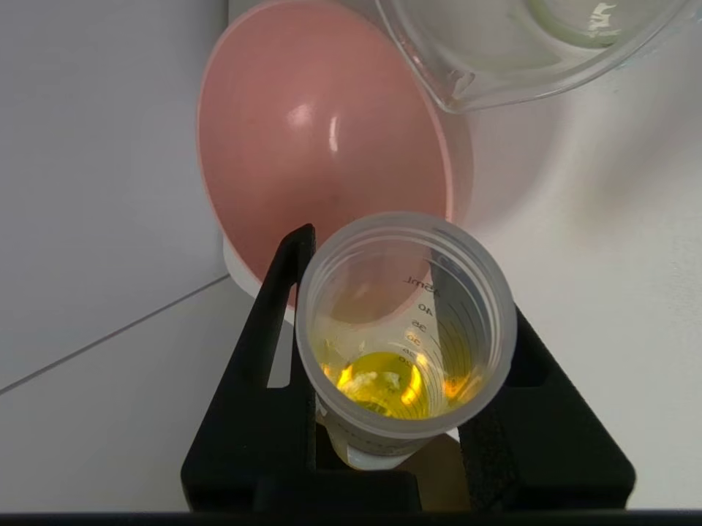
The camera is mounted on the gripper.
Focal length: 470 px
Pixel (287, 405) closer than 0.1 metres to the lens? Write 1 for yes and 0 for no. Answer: 1
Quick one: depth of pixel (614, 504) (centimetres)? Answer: It's roughly 6.6 centimetres from the lens.
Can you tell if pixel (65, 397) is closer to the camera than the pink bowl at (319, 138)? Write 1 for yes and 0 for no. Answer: 0
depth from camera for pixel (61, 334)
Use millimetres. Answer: 305 millimetres from the camera.
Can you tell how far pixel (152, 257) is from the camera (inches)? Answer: 13.4 inches from the camera.
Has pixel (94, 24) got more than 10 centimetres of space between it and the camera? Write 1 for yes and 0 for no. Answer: 1
